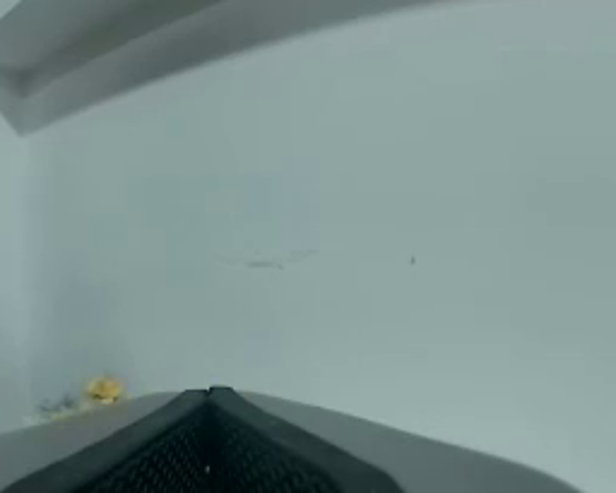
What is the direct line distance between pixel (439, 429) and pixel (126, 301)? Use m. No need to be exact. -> 0.46 m.
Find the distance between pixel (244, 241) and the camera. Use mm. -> 448 mm.
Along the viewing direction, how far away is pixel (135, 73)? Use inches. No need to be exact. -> 19 in.
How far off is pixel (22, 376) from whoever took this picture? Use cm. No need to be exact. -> 60 cm.
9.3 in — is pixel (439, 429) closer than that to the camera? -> Nope.
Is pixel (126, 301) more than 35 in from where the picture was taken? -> Nope.
